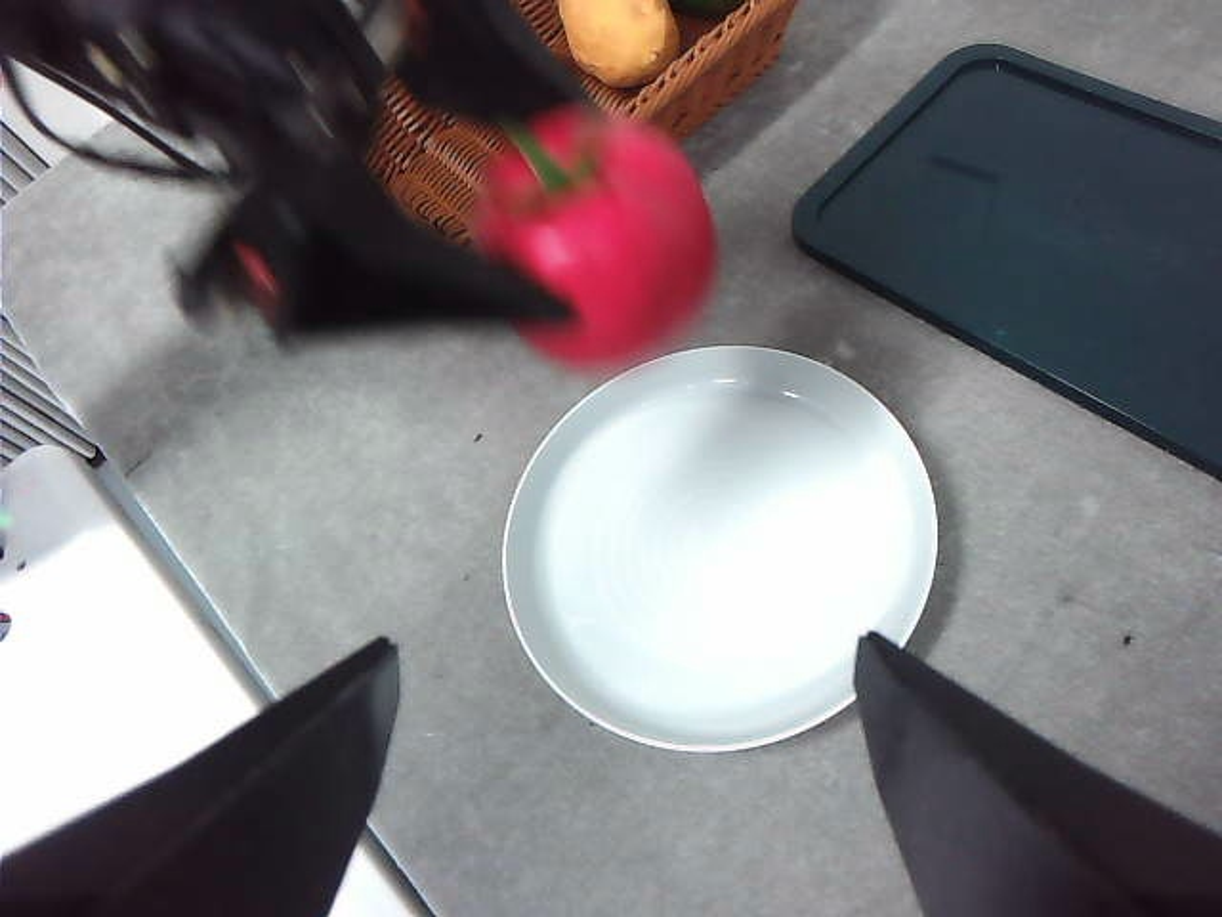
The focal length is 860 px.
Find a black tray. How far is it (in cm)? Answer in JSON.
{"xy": [1033, 205], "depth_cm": 41.5}
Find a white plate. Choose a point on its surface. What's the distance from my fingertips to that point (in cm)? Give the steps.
Where the fingertips would meet: at (633, 662), depth ≈ 12.3 cm
White plate: at (722, 516), depth ≈ 38.1 cm
Forward = object depth - fingertip depth = 38.1 - 12.3 = 25.8 cm
Right of the fingertips ≈ 4.2 cm
Down from the fingertips ≈ -0.3 cm
Distance = sqrt(forward^2 + right^2 + down^2) = sqrt(25.8^2 + 4.2^2 + (-0.3)^2) = 26.1 cm
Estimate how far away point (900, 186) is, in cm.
44.3
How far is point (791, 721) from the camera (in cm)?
32.4
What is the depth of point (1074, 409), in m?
0.365
